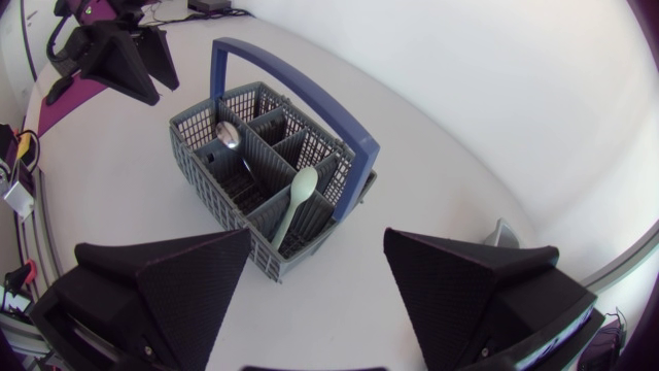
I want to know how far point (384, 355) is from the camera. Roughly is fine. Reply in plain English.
The camera is 0.24 metres from point (384, 355).
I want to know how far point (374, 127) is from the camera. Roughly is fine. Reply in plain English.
The camera is 0.52 metres from point (374, 127).
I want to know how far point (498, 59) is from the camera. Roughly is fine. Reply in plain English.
The camera is 0.41 metres from point (498, 59).
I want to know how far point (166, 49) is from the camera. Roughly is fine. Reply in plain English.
The camera is 0.19 metres from point (166, 49).
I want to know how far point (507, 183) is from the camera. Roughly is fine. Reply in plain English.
The camera is 0.56 metres from point (507, 183).
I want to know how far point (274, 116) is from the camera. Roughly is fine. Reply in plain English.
The camera is 0.31 metres from point (274, 116).
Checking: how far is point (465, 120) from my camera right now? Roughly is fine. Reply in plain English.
0.57 metres, roughly.
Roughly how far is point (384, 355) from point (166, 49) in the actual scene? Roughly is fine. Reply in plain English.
About 0.47 metres.
